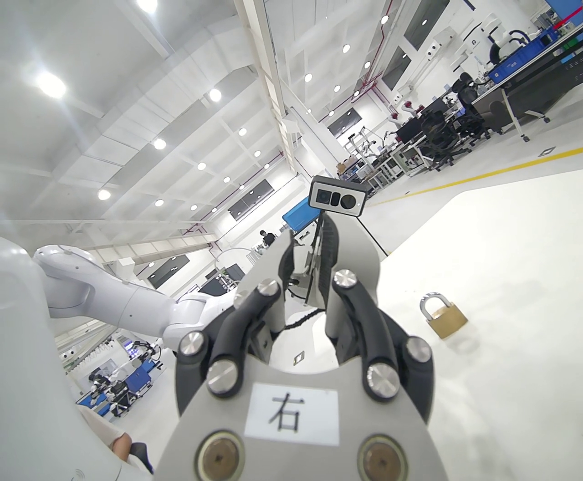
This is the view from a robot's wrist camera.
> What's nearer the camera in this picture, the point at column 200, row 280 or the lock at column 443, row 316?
The lock at column 443, row 316, by the look of it.
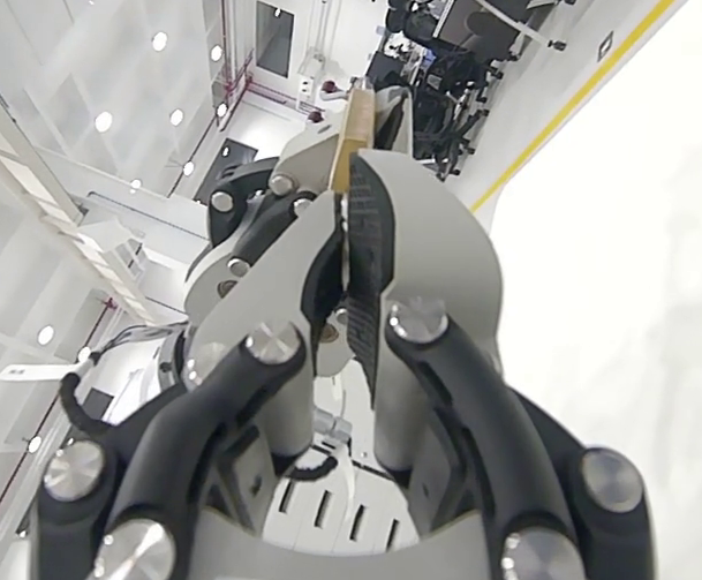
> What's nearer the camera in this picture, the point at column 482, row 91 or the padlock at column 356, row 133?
The padlock at column 356, row 133, by the look of it.
